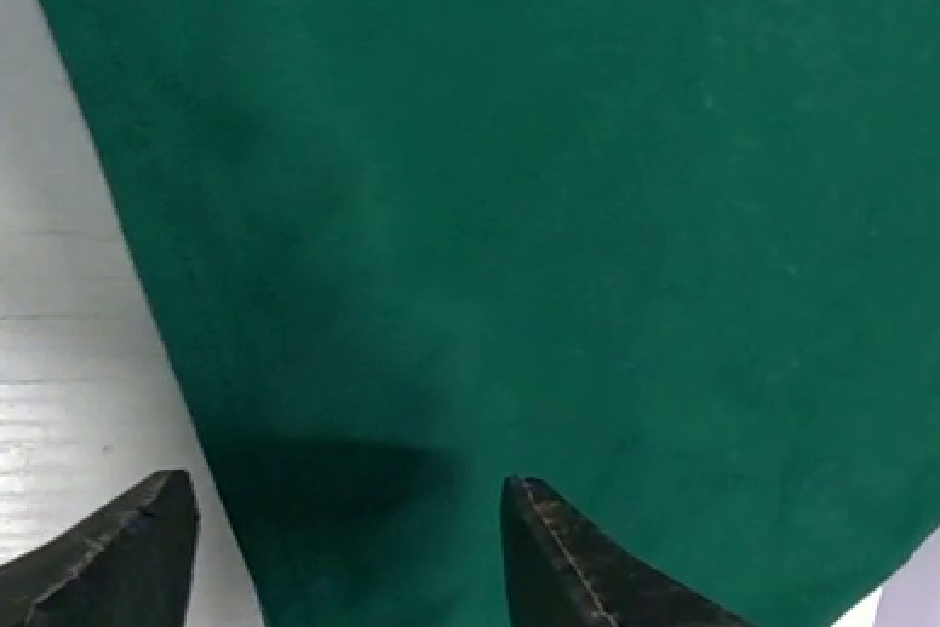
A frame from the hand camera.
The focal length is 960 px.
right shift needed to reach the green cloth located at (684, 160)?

yes

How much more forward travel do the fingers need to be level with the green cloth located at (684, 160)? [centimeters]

9.1cm

